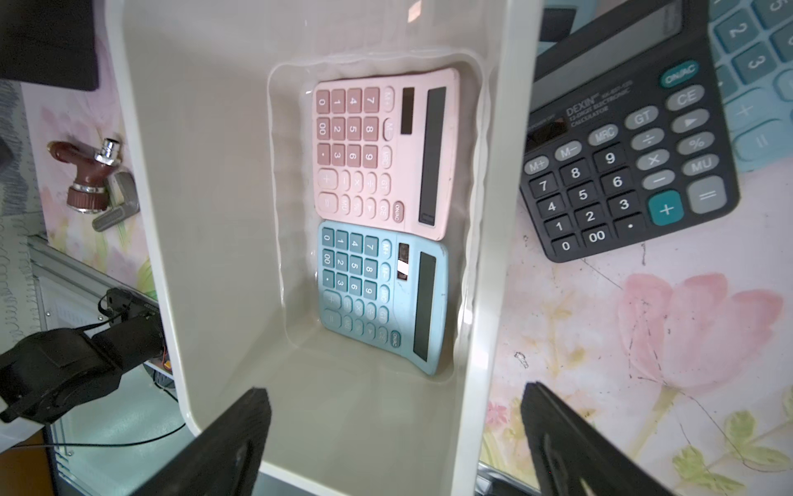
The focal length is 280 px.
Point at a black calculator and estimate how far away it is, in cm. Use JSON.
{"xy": [629, 174], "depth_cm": 19.4}
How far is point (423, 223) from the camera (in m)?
0.235
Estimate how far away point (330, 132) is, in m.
0.261
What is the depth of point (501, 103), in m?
0.104
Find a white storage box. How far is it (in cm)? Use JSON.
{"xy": [376, 428], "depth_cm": 21.9}
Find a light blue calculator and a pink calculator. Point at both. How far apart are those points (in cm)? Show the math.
Light blue calculator: at (381, 271), depth ≈ 26.8 cm
Pink calculator: at (384, 135), depth ≈ 24.0 cm
Offset across the image ≈ 11.2 cm
Depth offset = 26.8 - 24.0 = 2.8 cm
Distance = sqrt(offset across the image^2 + depth offset^2) = sqrt(11.2^2 + 2.8^2) = 11.5 cm
